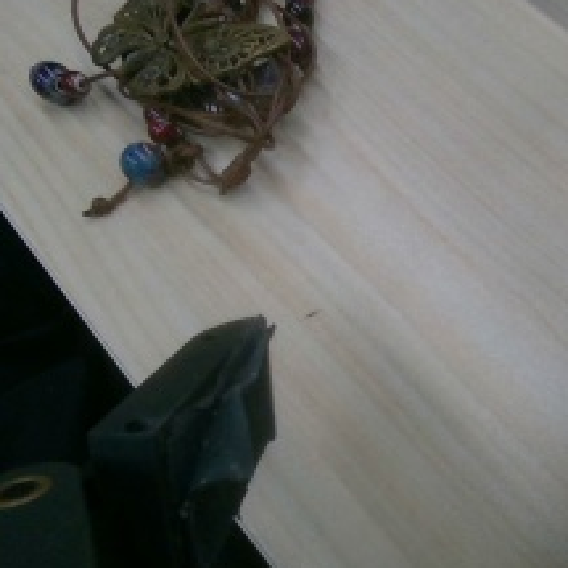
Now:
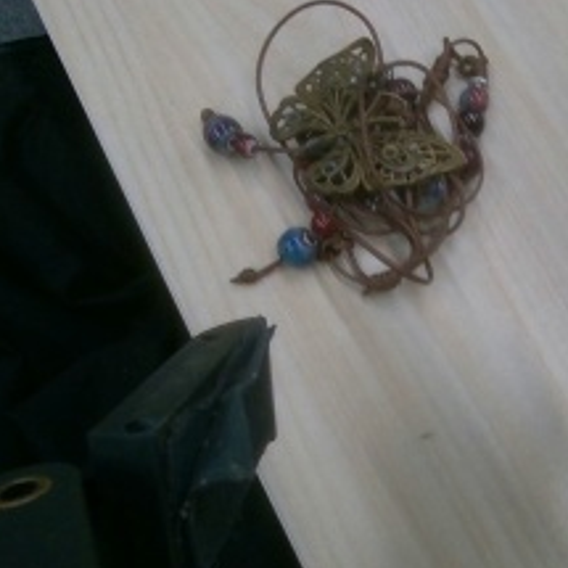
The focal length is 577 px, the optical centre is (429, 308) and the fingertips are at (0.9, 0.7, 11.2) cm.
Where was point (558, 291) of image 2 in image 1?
[421, 147]
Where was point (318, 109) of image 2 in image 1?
[137, 29]
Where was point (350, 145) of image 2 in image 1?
[172, 50]
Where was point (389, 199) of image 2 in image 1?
[221, 89]
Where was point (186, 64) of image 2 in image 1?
[11, 35]
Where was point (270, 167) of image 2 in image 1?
[107, 102]
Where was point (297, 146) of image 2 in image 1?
[120, 65]
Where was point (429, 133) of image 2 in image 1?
[253, 26]
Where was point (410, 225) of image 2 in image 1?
[250, 112]
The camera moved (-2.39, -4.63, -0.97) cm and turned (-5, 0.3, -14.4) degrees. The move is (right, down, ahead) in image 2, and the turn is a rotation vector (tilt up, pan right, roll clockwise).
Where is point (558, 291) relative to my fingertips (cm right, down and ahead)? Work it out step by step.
Match in image 1: (421, 147)
Lens distortion: small
With the camera's turn undone = (421, 147) rotated by (5, -0.3, 14.4) degrees = (466, 95)
Parallax in y = 95 - 291 = -196 px
Pixels from centre = 95 - 308 = -213 px
Depth = (focal length * move down - pixels from centre * move ahead) / parallax = (577 * (-4.63) - (-213) * (-0.97)) / (-196) = (-2671.51 - 206.61) / (-196) = -2878.12 / (-196) = 14.7 cm
Right of the camera = (x - centre x) * depth / focal length = (558 - 429) * 14.7 / 577 = 3.3 cm
Down from the camera = (y - centre y) * depth / focal length = (291 - 308) * 14.7 / 577 = -0.4 cm
Offset = (right, down, depth) - fingertips = (3.3, -0.4, 14.7) - (0.9, 0.7, 11.2) = (2.4, -1.1, 3.5) cm
Would the fingertips close on that exact spot? no
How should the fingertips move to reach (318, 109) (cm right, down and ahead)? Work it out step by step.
Match in image 1: (137, 29)
Lens distortion: small
With the camera's turn undone = (137, 29) rotated by (5, -0.3, 14.4) degrees = (207, -106)
Parallax in y = -106 - 109 = -215 px
Pixels from centre = -106 - 308 = -414 px
Depth = (focal length * move down - pixels from centre * move ahead) / parallax = (577 * (-4.63) - (-414) * (-0.97)) / (-215) = (-2671.51 - 401.58) / (-215) = -3073.09 / (-215) = 14.3 cm
Right of the camera = (x - centre x) * depth / focal length = (318 - 429) * 14.3 / 577 = -2.8 cm
Down from the camera = (y - centre y) * depth / focal length = (109 - 308) * 14.3 / 577 = -4.9 cm
Offset = (right, down, depth) - fingertips = (-2.8, -4.9, 14.3) - (0.9, 0.7, 11.2) = (-3.7, -5.6, 3.1) cm
Would the fingertips close on that exact spot? no
